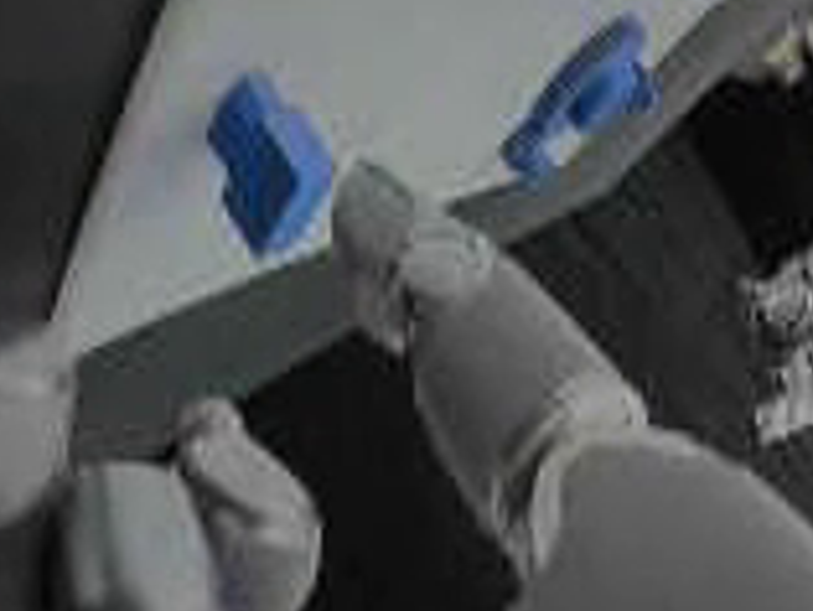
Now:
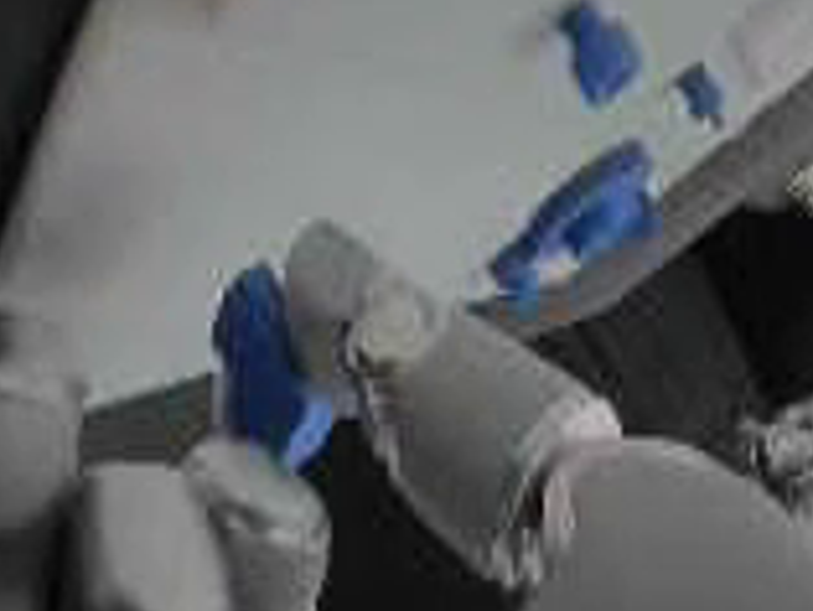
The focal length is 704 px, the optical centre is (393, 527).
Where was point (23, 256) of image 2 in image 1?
[128, 163]
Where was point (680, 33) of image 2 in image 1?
out of view
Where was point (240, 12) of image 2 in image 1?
out of view
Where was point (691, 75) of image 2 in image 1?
out of view
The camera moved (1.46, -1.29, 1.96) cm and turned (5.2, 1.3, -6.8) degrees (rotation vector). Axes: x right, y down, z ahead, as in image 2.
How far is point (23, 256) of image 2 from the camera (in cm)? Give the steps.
Same point in image 1: (128, 163)
Lens distortion: too large to triangulate
Estimated depth ≈ 10.0 cm
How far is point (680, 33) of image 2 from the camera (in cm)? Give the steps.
Same point in image 1: out of view, so can't triangulate
Estimated depth ≈ 15.8 cm
